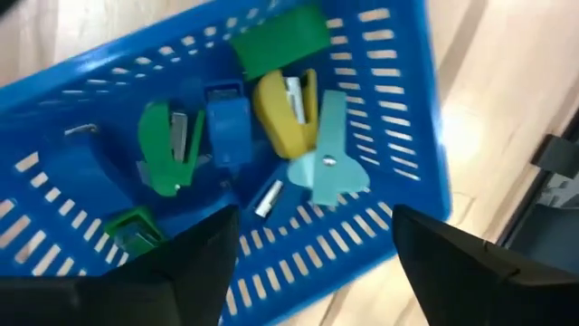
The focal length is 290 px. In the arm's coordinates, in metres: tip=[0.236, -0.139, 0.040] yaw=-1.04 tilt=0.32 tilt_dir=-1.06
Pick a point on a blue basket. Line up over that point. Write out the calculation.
Blue basket: pixel (269, 178)
Going straight down, the gripper lands at: (311, 207)
Gap right in the image: about -0.009 m
Gap up in the image: about -0.001 m
Image right, in the arm's axes = (cos(yaw), sin(yaw)) = (cos(-1.04), sin(-1.04)) = (0.506, -0.862)
Image up, in the arm's axes = (-sin(yaw), cos(yaw)) = (0.862, 0.506)
Move = gap right * image right + gap up * image up = -0.009 * (0.506, -0.862) + (-0.001) * (0.862, 0.506) = (-0.005, 0.007) m
Target = tip + move = (0.236, -0.139) + (-0.005, 0.007) = (0.231, -0.132) m
Distance to move = sqrt((-0.005)^2 + 0.007^2) = 0.009 m
Already lined up (within 0.02 m)? 0.009 < 0.02, so yes
